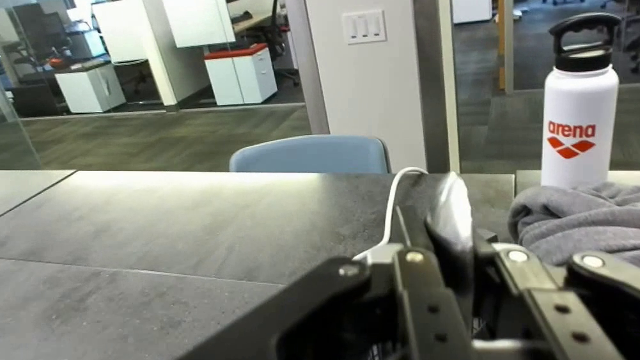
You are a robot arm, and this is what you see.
pixel (221, 110) distance from lens ... 478 centimeters
estimated 3D distance, pixel (426, 18) to pixel (405, 325) ... 172 centimeters
distance camera to pixel (51, 185) ... 119 centimeters
deeper of pixel (405, 325) and pixel (140, 18) ... pixel (140, 18)
pixel (254, 96) z-depth ... 447 centimeters
